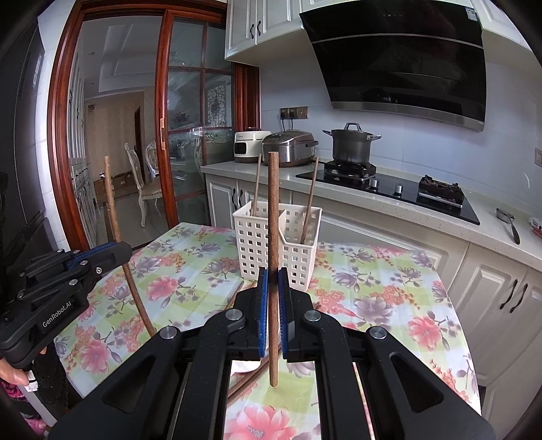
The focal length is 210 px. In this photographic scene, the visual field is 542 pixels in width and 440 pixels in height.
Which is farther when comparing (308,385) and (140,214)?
(140,214)

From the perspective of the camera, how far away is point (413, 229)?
0.57 metres

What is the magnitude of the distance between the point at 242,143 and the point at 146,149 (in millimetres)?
2502

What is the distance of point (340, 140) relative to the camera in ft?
2.86

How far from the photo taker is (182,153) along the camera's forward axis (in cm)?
138.7

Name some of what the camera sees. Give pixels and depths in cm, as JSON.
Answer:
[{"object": "basket", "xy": [257, 237], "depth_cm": 37.0}]

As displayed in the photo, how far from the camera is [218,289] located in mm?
396

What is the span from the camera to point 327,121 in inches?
48.71

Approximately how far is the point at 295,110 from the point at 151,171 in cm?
267.6

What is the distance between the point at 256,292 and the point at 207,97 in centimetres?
169.8

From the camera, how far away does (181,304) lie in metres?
0.35

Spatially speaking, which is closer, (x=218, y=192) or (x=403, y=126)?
(x=403, y=126)

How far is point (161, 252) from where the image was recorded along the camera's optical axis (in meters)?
0.52

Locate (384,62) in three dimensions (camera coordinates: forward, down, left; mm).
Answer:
(663, -771, -536)

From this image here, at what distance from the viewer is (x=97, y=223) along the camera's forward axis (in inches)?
99.08

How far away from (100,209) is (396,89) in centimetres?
478.8

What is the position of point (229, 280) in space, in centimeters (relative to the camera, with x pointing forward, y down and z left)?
(42.3, 12.0, 9.0)

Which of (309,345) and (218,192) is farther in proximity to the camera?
(218,192)
